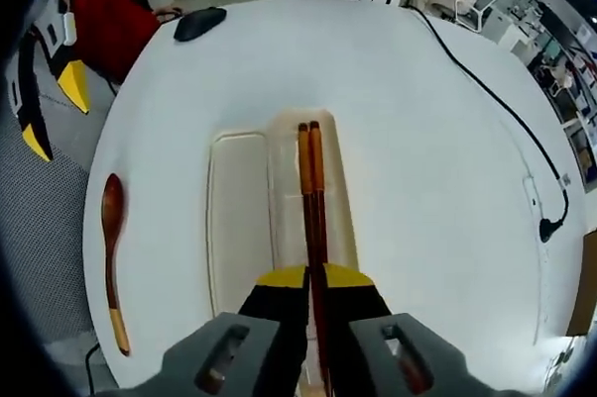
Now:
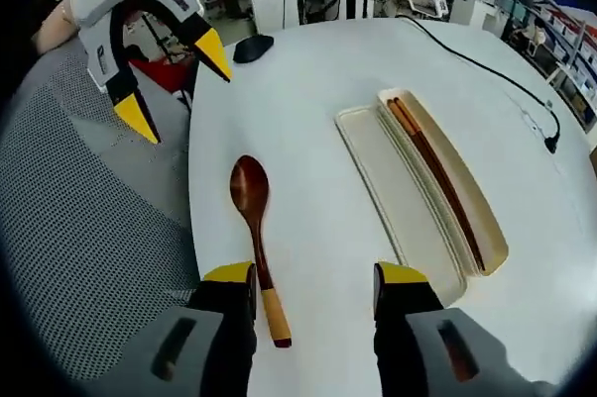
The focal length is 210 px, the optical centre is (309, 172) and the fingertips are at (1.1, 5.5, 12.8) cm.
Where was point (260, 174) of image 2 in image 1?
[119, 198]
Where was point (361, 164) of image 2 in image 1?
[211, 217]
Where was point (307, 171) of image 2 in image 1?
[159, 206]
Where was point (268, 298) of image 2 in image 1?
[114, 316]
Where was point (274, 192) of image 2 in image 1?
[129, 219]
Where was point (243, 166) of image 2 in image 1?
[110, 184]
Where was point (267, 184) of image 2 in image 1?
[122, 210]
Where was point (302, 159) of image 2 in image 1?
[160, 189]
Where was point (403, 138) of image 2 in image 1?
[284, 195]
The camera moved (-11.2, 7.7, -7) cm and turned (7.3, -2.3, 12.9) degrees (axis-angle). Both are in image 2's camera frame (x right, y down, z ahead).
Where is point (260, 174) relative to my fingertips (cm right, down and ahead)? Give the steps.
In image 1: (119, 198)
Lens distortion: too large to triangulate
Depth: about 20.2 cm
Right of the camera = (x - centre x) * depth / focal length = (260 - 309) * 20.2 / 210 = -4.7 cm
Down from the camera = (y - centre y) * depth / focal length = (174 - 172) * 20.2 / 210 = 0.2 cm
From the fingertips = (right, down, depth) - fingertips = (-4.7, 0.2, 20.2) - (1.1, 5.5, 12.8) = (-5.8, -5.3, 7.4) cm
Between the fingers? no
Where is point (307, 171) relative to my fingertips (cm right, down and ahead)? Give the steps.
In image 1: (159, 206)
Lens distortion: too large to triangulate
Depth: about 21.5 cm
Right of the camera = (x - centre x) * depth / focal length = (307 - 309) * 21.5 / 210 = -0.2 cm
Down from the camera = (y - centre y) * depth / focal length = (171 - 172) * 21.5 / 210 = -0.1 cm
From the fingertips = (right, down, depth) - fingertips = (-0.2, -0.1, 21.5) - (1.1, 5.5, 12.8) = (-1.3, -5.6, 8.7) cm
Between the fingers? no
